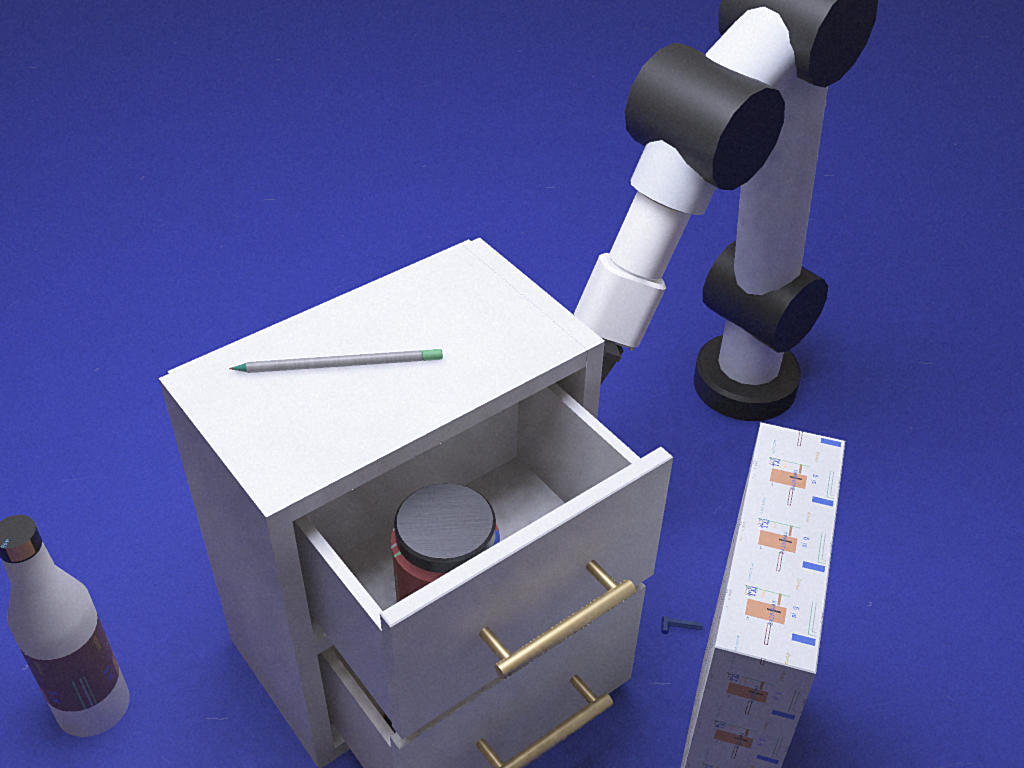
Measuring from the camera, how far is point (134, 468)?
1144mm

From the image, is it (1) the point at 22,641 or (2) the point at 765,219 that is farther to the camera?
(2) the point at 765,219

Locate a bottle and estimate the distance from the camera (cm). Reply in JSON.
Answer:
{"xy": [60, 635], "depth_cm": 83.9}

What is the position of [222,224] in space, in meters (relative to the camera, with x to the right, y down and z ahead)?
(-0.368, -0.203, 1.442)

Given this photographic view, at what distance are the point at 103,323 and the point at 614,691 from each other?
0.728 metres

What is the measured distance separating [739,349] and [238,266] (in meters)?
0.615

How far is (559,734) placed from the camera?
33.23 inches

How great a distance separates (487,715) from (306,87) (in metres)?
1.140

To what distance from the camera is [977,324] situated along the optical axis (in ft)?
4.346

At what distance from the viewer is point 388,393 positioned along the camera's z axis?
2.537ft

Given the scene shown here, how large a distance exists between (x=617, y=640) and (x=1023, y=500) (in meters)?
0.496

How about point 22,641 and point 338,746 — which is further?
point 338,746

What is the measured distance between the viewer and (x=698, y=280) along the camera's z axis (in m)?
1.376

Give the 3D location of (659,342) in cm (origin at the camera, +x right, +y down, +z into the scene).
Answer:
(16.8, -4.7, 129.3)

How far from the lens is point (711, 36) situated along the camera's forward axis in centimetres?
182.7

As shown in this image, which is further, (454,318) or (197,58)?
(197,58)

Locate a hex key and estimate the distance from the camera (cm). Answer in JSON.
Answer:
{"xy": [678, 623], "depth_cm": 101.4}

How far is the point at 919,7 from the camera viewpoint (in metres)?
1.914

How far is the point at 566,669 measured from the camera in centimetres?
86.6
